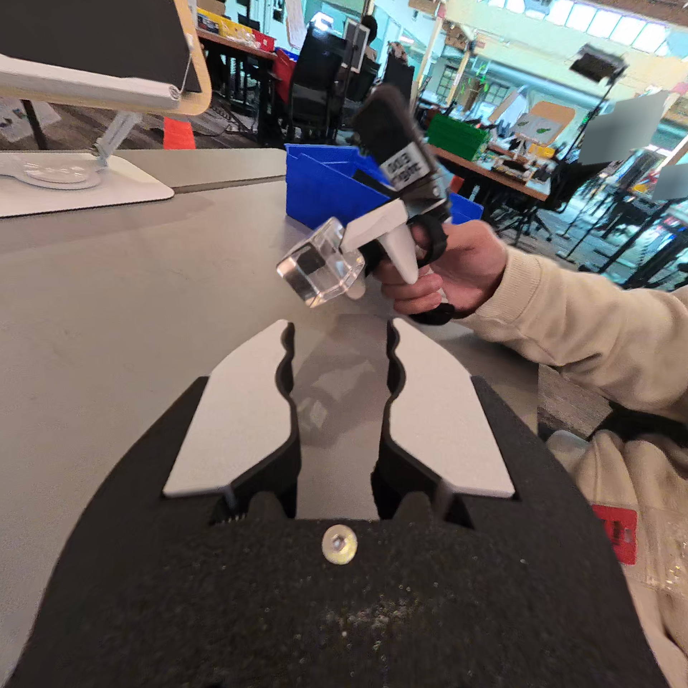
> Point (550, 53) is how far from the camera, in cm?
455.0 cm
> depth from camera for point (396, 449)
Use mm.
70 mm
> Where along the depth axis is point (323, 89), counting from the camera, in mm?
2614 mm
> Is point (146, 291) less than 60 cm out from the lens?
Yep
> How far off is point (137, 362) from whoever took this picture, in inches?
9.0 in
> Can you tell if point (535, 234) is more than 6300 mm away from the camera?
Nope
